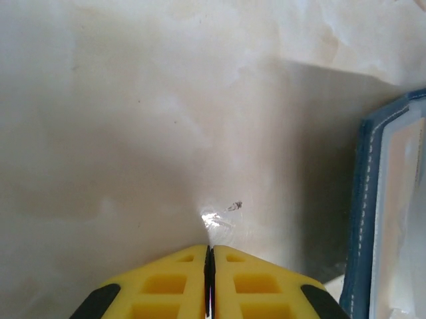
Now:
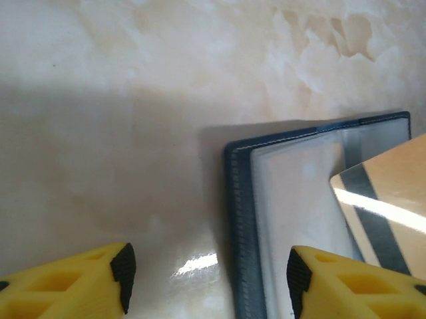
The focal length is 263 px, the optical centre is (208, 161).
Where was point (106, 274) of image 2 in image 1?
on the gripper
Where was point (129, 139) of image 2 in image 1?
[72, 88]
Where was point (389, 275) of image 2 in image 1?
on the gripper
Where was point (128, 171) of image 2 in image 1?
[72, 134]
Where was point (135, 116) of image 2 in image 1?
[82, 55]
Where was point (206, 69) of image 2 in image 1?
out of view
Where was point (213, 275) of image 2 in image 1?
hidden
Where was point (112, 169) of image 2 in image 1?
[46, 131]
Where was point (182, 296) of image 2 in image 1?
hidden
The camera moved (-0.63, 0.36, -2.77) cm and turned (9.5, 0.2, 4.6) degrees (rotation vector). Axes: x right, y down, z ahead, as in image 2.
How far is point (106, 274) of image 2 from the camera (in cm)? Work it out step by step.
Match in image 1: it moves with the camera, so can't triangulate
Estimated depth ~ 7.2 cm
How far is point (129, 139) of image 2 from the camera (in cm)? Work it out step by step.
Match in image 1: (72, 88)
Lens distortion: small
Without the rotation = (72, 88) rotated by (-9.5, -0.2, -4.6) degrees = (71, 144)
Disparity in x = 71 - 129 = -58 px
Pixels from centre = 71 - 208 = -137 px
Depth = (focal length * move right - pixels from centre * move ahead) / disparity = (263 * (-0.63) - (-137) * (-2.77)) / (-58) = (-165.69 - 379.49) / (-58) = -545.18 / (-58) = 9.4 cm
